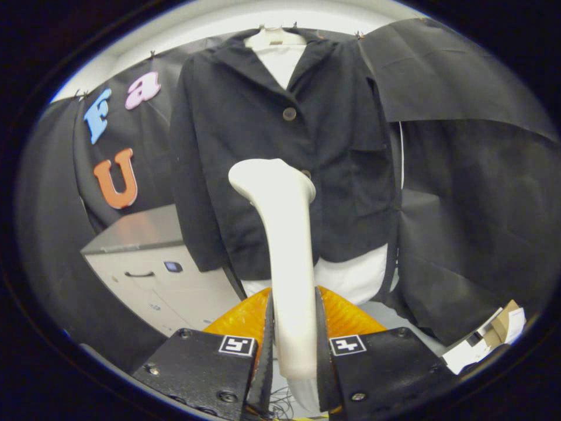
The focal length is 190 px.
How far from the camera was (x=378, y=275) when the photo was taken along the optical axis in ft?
1.251

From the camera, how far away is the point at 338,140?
301mm

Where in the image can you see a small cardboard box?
(494,333)

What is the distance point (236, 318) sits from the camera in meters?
0.091

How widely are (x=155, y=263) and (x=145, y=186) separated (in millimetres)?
538

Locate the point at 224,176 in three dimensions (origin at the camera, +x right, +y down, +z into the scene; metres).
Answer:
(-0.087, -0.061, 0.280)

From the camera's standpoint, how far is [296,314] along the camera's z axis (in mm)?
102

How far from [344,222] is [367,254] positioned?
0.369 ft

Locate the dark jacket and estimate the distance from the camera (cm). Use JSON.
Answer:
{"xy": [283, 153], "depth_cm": 28.7}

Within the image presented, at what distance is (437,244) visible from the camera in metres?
0.666

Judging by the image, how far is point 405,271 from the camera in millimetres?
879

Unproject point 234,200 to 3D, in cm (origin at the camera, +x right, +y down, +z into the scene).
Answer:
(-7.4, -1.9, 29.1)

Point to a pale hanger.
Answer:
(274, 38)

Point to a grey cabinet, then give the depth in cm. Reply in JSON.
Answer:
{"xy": [152, 263], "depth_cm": 33.9}

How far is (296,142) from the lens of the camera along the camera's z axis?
11.24 inches

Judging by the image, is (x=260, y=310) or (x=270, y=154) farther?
(x=270, y=154)

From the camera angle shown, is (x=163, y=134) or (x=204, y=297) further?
(x=163, y=134)

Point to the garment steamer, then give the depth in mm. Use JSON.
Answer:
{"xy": [285, 257], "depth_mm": 130}

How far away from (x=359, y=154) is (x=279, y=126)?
0.154 m

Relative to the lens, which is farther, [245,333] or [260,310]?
[260,310]

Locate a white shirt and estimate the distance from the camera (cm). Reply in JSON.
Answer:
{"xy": [353, 278], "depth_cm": 37.1}

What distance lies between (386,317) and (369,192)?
1208 millimetres

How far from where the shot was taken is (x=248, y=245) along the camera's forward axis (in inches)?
12.55
